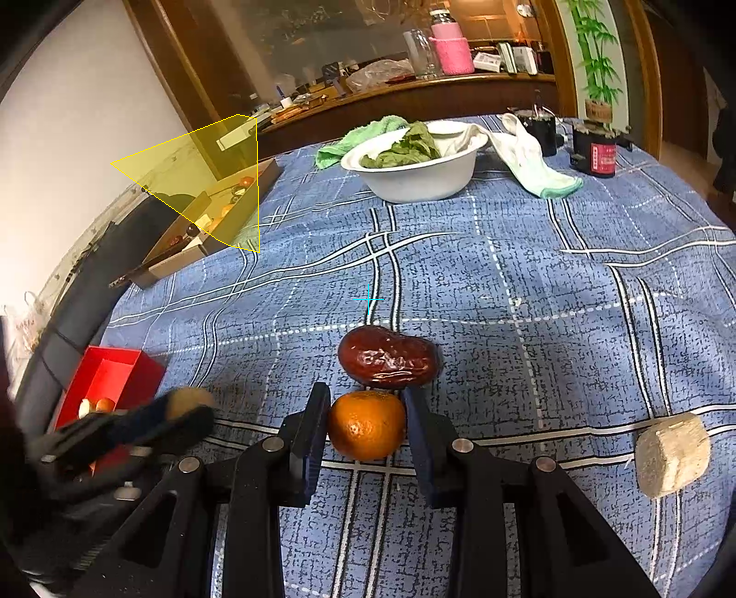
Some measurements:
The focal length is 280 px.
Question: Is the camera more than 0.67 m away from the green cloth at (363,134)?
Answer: no

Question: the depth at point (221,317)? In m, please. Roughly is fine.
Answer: 0.23 m

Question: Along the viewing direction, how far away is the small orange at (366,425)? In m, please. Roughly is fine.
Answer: 0.10 m

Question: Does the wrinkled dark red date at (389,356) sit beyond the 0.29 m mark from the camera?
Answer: no

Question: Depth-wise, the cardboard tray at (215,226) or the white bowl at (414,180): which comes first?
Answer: the white bowl

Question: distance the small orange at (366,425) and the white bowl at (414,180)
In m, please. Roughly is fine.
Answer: 0.20 m

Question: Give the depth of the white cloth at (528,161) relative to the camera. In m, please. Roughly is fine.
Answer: 0.21 m

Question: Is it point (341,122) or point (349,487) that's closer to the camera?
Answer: point (349,487)

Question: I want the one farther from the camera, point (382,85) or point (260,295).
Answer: point (382,85)

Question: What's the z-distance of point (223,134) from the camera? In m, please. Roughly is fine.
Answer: 0.91 m

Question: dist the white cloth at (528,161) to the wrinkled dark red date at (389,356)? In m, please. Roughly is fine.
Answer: 0.24 m

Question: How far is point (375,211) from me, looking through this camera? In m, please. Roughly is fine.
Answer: 0.24 m

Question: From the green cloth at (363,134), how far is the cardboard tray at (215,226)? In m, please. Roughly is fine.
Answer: 0.29 m

